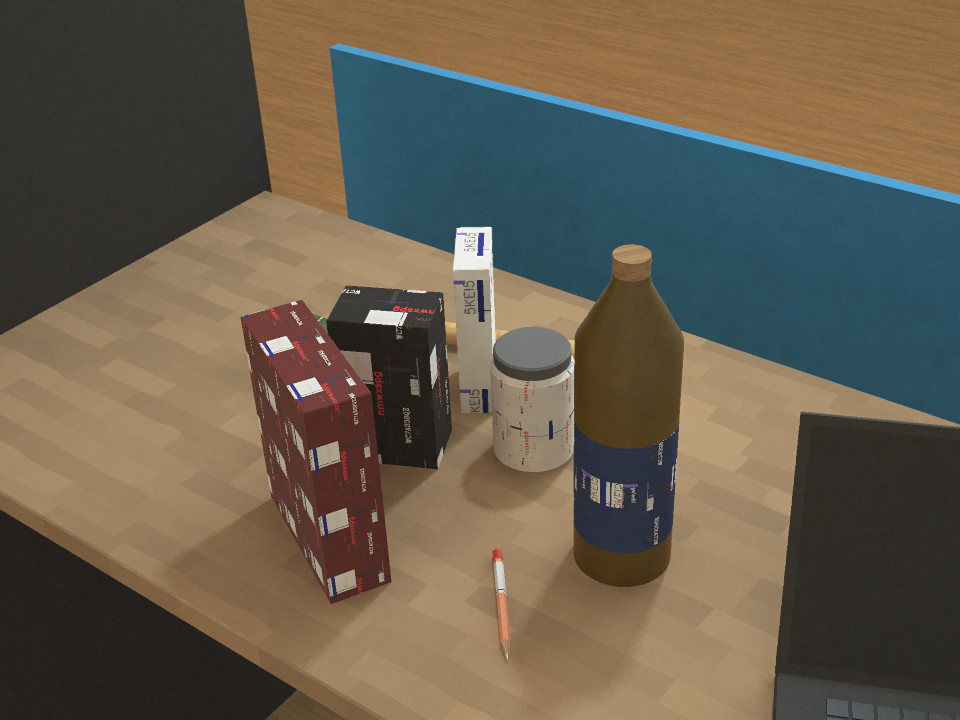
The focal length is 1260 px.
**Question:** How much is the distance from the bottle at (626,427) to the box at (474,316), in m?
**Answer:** 0.30 m.

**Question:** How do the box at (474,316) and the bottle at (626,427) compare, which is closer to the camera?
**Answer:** The bottle.

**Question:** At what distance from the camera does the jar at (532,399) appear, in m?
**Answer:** 1.19 m.

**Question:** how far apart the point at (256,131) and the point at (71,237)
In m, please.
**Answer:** 0.32 m.

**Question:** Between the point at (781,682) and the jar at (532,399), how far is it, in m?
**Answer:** 0.34 m.

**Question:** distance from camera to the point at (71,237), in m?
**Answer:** 1.53 m.

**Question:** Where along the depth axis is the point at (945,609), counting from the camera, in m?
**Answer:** 0.98 m.

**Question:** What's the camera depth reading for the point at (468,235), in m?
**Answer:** 1.29 m.

